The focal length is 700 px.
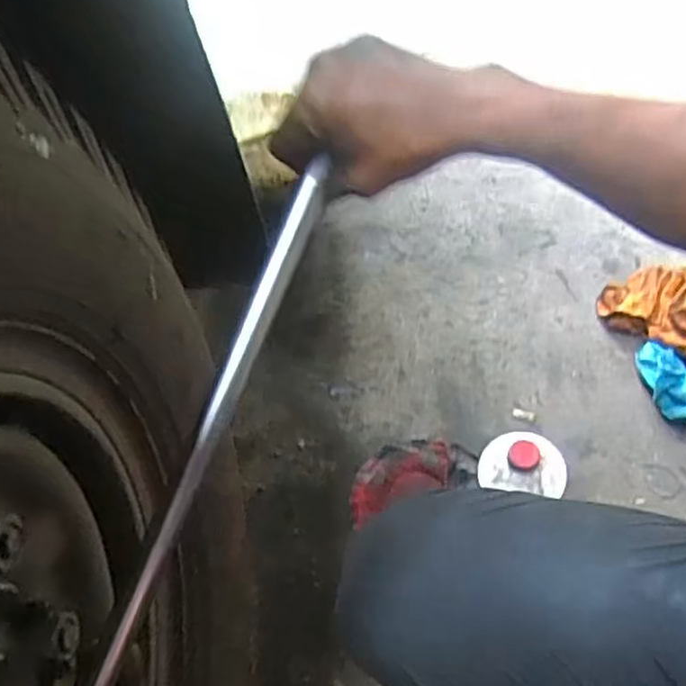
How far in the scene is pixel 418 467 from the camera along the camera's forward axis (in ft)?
2.86

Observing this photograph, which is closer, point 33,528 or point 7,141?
point 7,141

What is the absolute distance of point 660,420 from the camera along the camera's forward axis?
86.2 cm

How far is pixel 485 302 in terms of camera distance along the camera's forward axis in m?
1.02

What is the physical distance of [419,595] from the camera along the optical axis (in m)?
0.41

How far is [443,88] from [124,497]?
0.38 metres

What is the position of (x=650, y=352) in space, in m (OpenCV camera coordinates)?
(0.407, 0.013, 0.880)

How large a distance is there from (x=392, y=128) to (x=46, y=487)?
32.5 cm

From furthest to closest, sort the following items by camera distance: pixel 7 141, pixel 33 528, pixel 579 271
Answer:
pixel 579 271, pixel 33 528, pixel 7 141

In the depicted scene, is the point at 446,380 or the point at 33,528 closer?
the point at 33,528

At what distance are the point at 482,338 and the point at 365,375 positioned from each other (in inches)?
6.94

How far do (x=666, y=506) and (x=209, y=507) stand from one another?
525mm

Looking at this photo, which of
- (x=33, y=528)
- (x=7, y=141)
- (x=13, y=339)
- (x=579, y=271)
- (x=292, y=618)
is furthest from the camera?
(x=579, y=271)

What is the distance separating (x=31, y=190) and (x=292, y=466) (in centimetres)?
58.3

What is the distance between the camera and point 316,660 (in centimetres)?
77.9

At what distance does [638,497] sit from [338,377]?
42.3 cm

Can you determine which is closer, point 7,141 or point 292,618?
point 7,141

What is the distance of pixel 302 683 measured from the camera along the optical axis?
76.5cm

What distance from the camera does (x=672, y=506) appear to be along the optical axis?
800mm

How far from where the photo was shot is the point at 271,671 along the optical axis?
769mm

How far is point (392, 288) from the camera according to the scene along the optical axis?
107.5cm

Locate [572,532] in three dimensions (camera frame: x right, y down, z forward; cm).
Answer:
(14.3, 11.8, 42.5)

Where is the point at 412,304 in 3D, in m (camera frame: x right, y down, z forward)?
(0.108, -0.059, 1.046)
